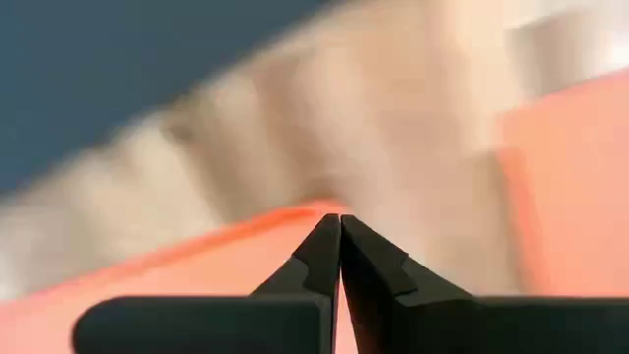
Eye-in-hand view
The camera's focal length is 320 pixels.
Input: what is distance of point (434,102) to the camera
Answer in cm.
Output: 16.3
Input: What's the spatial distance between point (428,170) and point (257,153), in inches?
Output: 3.5
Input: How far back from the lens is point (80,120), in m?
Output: 0.138
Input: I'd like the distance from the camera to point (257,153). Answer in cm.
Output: 15.3
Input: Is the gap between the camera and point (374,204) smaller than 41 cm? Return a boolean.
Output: true
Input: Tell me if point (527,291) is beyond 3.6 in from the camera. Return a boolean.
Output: true
